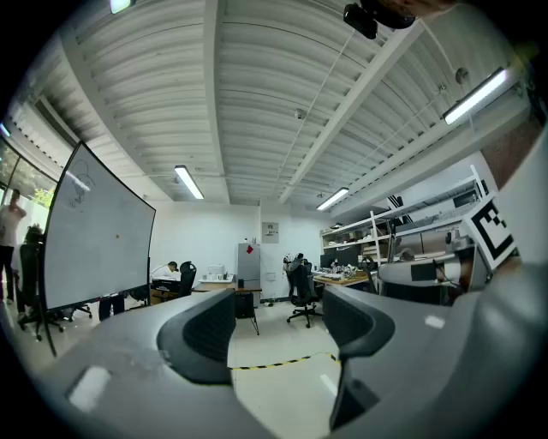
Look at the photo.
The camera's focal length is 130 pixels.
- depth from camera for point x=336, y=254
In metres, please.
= 2.894
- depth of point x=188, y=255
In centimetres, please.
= 291.4
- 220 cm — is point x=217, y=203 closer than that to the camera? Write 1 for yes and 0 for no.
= 0
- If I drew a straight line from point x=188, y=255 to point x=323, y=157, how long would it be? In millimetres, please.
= 3814
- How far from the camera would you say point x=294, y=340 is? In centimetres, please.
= 138.3
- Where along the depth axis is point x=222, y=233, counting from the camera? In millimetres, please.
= 3284
